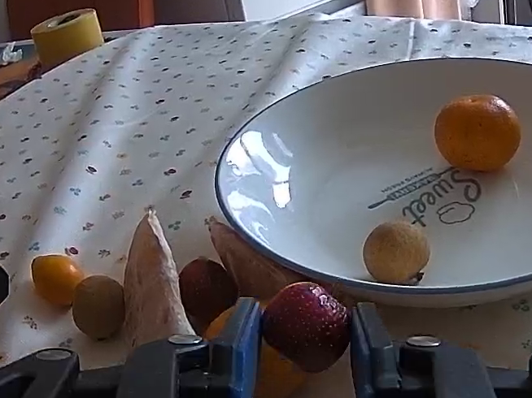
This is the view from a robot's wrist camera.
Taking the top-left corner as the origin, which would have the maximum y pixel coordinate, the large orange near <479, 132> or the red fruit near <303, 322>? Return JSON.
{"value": "the red fruit"}
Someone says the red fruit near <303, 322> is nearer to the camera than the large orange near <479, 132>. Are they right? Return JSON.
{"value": "yes"}
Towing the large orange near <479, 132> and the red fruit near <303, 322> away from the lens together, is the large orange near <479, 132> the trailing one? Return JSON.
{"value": "no"}
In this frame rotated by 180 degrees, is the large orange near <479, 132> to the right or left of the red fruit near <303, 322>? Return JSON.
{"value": "left"}
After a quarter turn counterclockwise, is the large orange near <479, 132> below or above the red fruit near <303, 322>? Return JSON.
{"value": "above"}
